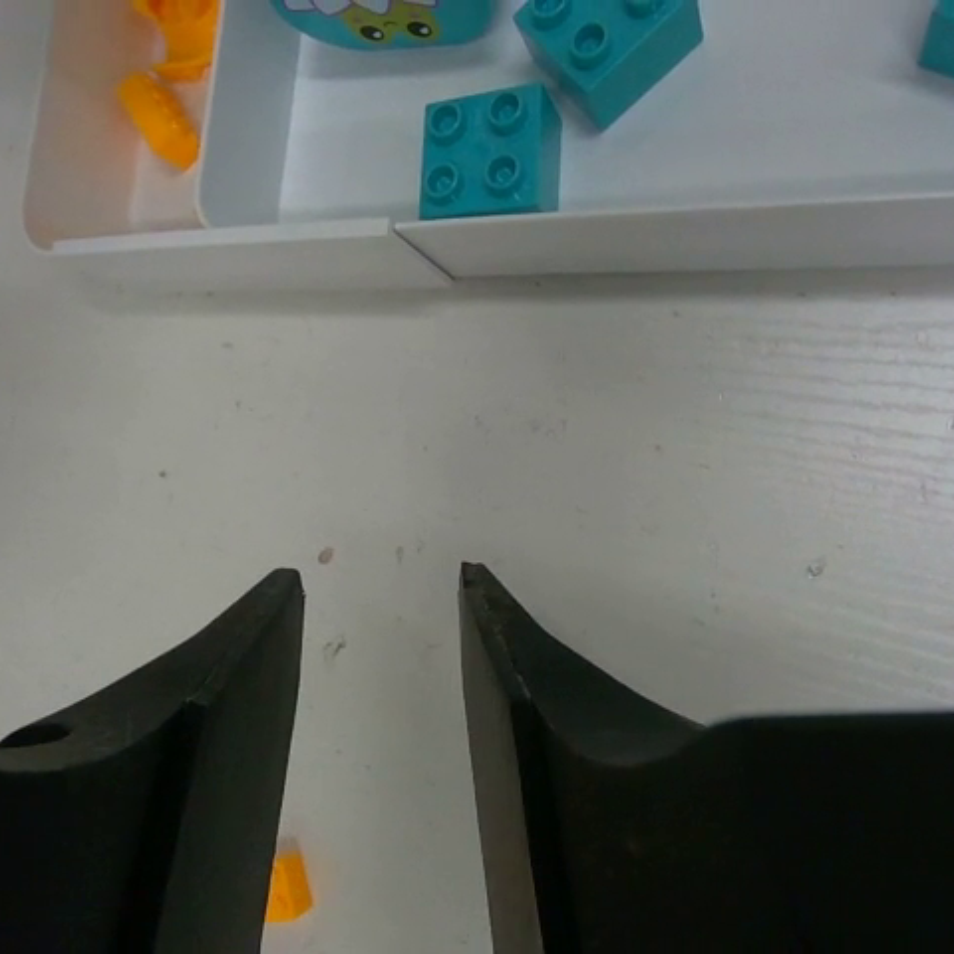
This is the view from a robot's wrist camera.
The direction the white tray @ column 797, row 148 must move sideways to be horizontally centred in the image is left.
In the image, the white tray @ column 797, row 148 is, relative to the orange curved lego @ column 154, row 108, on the right.
